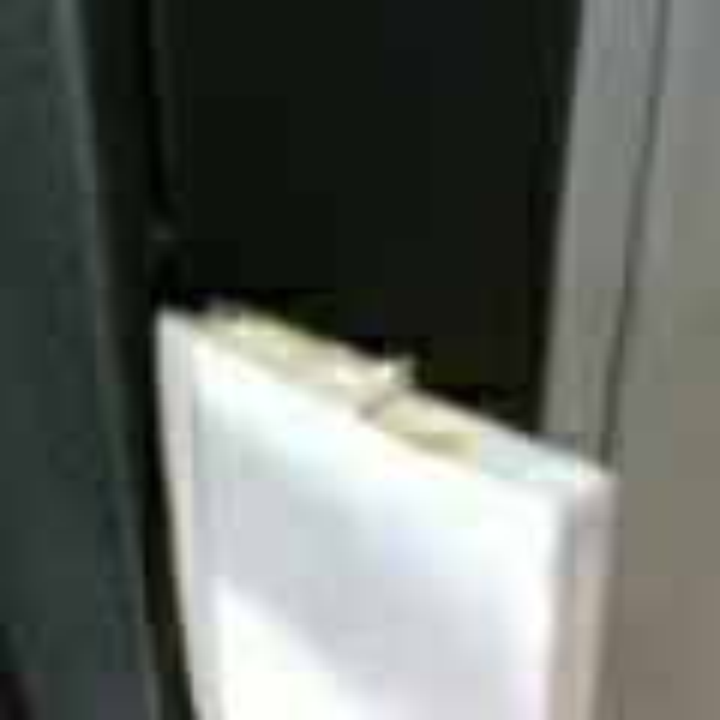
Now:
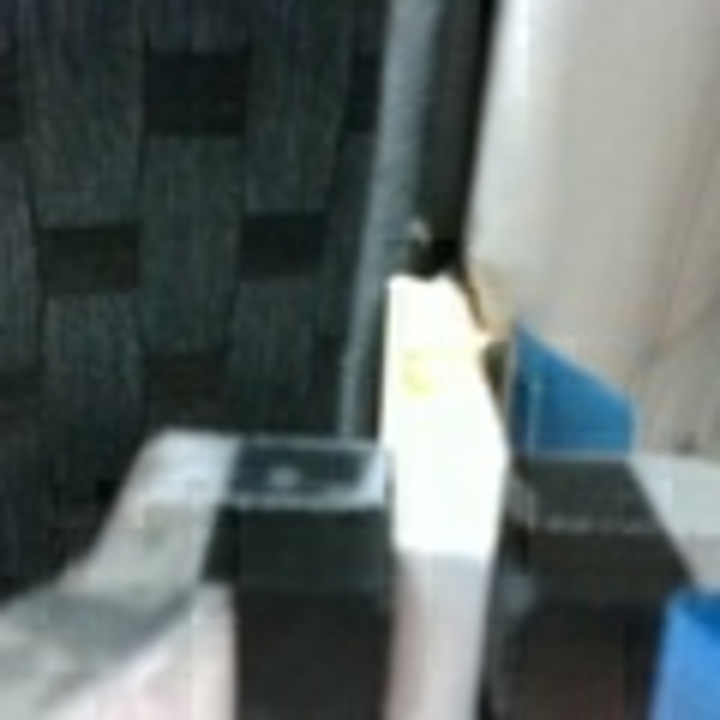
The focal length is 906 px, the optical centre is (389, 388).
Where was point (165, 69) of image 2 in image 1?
out of view
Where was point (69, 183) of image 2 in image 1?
out of view
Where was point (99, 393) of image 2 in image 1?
out of view
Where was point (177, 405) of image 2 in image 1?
out of view
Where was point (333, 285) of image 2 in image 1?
out of view
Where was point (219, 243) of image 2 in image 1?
out of view
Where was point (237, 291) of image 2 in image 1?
out of view
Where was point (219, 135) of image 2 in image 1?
out of view
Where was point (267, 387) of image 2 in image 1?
out of view
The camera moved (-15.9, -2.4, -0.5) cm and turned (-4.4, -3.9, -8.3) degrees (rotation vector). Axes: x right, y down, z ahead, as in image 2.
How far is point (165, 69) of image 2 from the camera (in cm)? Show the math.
Same point in image 1: out of view, so can't triangulate
Estimated depth ~ 30.0 cm
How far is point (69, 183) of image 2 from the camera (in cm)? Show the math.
Same point in image 1: out of view, so can't triangulate
Estimated depth ~ 30.9 cm
